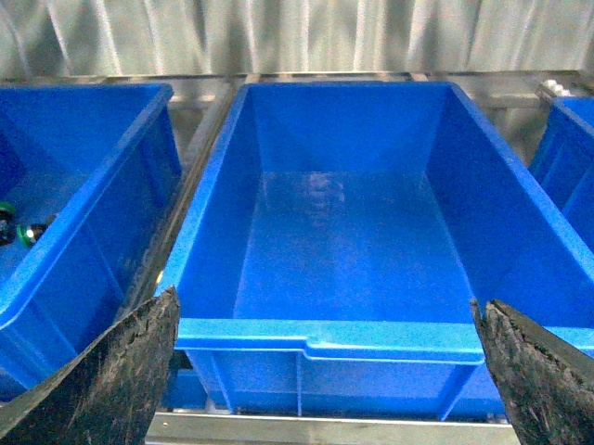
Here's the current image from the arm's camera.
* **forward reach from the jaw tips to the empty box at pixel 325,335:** 11 centimeters
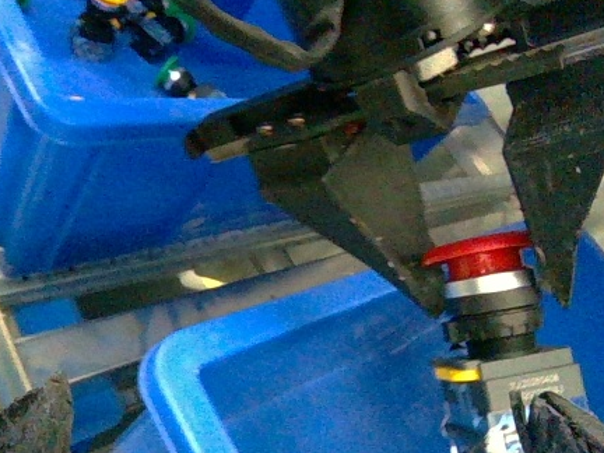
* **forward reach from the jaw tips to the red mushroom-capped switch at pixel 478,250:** 9 centimeters
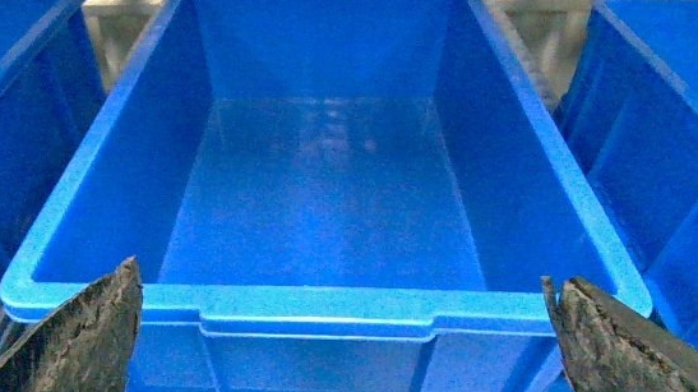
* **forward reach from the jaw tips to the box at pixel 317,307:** 12 centimeters
